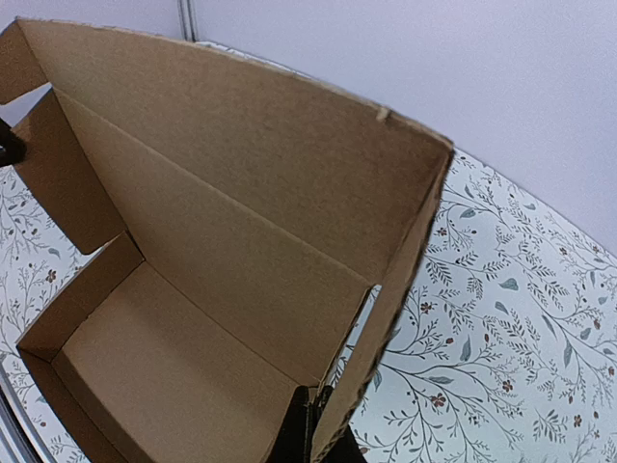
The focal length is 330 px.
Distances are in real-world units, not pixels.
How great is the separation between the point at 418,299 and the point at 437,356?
6.9cm

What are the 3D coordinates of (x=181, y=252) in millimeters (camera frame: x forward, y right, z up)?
(220, -91, -16)

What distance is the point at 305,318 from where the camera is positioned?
0.168 meters

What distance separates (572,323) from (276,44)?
72.3 cm

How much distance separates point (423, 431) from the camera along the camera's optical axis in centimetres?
27.2

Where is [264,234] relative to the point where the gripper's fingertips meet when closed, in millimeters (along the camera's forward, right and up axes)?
(36, -19, 51)

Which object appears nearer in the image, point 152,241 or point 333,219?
point 333,219

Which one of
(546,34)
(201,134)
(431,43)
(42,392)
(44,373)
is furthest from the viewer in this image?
(431,43)

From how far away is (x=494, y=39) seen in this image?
355 millimetres

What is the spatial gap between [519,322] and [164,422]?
0.414 metres

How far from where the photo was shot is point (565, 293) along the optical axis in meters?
0.364

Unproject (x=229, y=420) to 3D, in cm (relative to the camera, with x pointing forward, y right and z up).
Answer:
(26.6, -7.5, -17.8)

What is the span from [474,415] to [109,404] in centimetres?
37.8

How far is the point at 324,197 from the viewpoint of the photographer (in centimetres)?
9.3

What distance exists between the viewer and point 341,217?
3.74 inches

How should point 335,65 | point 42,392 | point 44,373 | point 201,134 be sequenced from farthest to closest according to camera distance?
point 335,65, point 44,373, point 42,392, point 201,134

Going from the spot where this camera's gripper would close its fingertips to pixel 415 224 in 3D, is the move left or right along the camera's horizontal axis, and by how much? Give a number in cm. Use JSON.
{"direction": "right", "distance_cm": 2.4}

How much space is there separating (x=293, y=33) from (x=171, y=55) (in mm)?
581

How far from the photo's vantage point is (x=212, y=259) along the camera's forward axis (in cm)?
18.8

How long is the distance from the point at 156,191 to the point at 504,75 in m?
0.469

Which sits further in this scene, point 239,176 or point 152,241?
point 152,241

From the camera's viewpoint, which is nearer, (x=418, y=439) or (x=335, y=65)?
(x=418, y=439)

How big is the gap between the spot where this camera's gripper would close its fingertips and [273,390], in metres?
0.220

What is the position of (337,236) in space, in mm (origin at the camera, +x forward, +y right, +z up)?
(103, 9, -2)

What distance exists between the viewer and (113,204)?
0.262 m

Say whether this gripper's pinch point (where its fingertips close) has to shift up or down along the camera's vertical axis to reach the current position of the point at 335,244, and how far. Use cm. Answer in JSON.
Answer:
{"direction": "up", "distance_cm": 4.8}

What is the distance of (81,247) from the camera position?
0.841 feet
